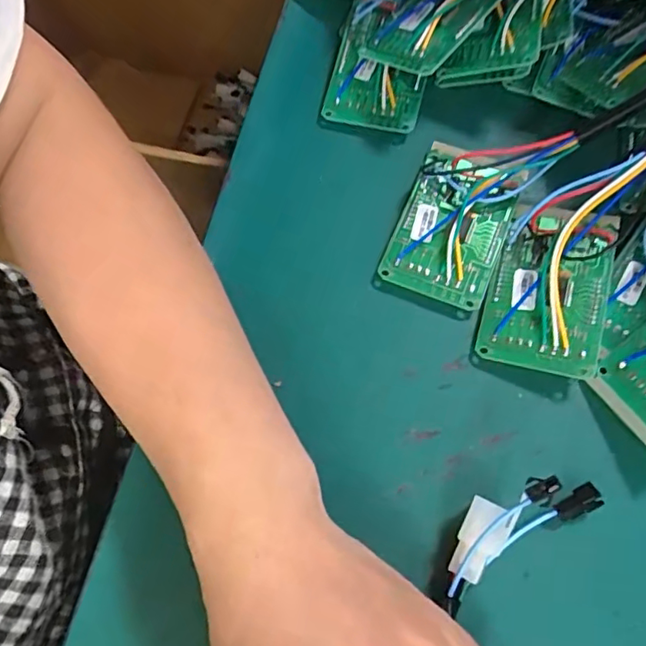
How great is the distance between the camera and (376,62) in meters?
0.28

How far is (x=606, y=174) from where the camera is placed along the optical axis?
0.24m

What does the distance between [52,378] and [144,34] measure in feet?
2.47

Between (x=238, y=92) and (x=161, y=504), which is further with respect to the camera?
(x=238, y=92)

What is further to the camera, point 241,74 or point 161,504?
point 241,74

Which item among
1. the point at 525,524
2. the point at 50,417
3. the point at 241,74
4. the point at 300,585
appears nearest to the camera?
the point at 300,585

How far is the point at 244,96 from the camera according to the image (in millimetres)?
814

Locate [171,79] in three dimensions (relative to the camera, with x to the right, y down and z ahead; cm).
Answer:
(-24.0, -38.5, 89.2)

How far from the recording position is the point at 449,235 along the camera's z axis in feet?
0.86

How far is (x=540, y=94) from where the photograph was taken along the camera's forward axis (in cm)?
28.7

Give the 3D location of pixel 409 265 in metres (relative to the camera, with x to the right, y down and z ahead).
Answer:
(0.040, -0.027, 0.263)

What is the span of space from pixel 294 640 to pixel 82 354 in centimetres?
12.6

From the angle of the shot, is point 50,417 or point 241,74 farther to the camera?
point 241,74

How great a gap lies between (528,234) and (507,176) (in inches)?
1.13

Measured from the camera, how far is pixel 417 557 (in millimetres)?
224

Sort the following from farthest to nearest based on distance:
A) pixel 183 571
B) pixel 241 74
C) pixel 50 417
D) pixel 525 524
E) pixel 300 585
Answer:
pixel 241 74, pixel 50 417, pixel 525 524, pixel 183 571, pixel 300 585

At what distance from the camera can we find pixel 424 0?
274mm

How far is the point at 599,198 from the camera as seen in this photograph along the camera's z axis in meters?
0.24

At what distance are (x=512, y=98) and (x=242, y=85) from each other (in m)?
0.60

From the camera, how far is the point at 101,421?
0.33 meters

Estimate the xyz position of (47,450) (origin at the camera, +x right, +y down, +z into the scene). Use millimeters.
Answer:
(-137, 63, 280)

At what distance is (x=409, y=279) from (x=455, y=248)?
0.03 metres

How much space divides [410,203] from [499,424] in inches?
4.47
